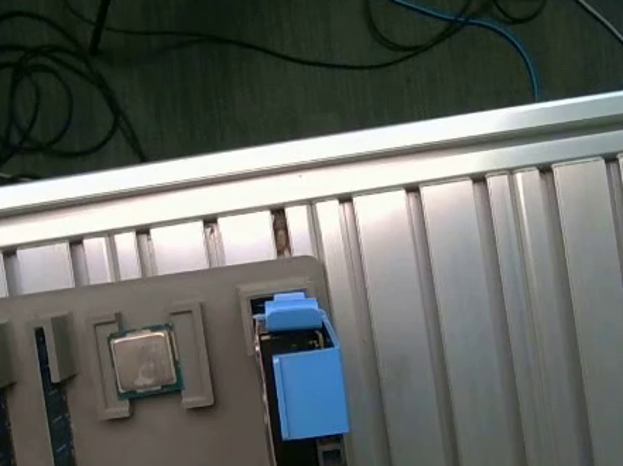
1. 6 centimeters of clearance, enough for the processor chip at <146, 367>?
yep
